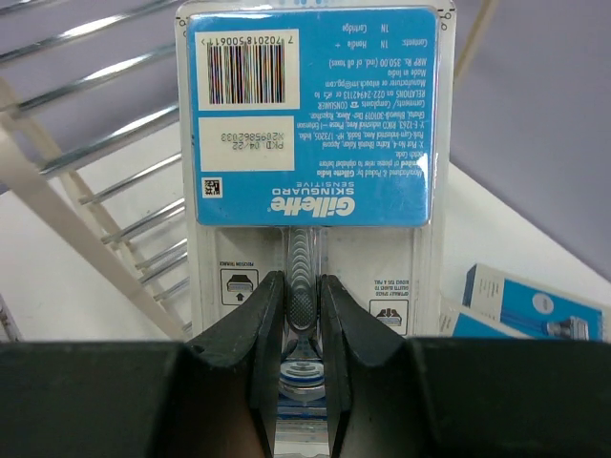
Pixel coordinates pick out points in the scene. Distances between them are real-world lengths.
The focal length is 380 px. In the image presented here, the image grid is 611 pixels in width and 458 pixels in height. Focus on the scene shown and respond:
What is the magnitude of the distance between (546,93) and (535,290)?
26.5 centimetres

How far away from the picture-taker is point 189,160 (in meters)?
0.131

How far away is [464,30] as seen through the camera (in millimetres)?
503

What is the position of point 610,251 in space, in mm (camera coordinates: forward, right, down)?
(541, 447, 34)

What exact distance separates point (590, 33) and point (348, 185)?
46.6cm

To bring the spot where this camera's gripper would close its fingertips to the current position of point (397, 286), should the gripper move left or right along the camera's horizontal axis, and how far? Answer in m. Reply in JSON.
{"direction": "right", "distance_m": 0.040}

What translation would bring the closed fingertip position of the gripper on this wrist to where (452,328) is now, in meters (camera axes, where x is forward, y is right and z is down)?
(0.306, 0.185, 0.104)

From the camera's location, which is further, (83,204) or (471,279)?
(471,279)

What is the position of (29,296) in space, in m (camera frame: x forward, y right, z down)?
(0.529, -0.391, 0.098)

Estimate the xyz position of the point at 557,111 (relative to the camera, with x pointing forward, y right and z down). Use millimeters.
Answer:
(487, 332, -153)

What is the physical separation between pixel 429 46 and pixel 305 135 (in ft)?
0.154

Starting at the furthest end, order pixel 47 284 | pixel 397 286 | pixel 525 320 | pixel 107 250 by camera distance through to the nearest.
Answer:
pixel 47 284 > pixel 525 320 > pixel 107 250 > pixel 397 286

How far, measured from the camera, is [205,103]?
123mm

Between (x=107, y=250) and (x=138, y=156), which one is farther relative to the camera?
(x=138, y=156)

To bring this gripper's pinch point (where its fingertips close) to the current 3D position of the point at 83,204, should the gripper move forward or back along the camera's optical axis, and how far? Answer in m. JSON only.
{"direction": "forward", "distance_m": 0.235}

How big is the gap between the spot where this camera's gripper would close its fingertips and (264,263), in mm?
13

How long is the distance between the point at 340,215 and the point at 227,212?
3.9 cm

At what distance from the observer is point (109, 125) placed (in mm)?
716

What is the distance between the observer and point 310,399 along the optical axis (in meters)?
0.143

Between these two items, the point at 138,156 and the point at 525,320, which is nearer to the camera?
the point at 525,320

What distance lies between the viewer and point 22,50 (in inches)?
10.02

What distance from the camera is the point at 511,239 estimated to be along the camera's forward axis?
598mm

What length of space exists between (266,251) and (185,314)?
0.418 meters

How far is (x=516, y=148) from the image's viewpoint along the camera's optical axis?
56.5 centimetres

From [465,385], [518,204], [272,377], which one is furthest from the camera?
[518,204]

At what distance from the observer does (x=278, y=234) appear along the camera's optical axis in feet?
0.483

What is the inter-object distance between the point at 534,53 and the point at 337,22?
0.478m
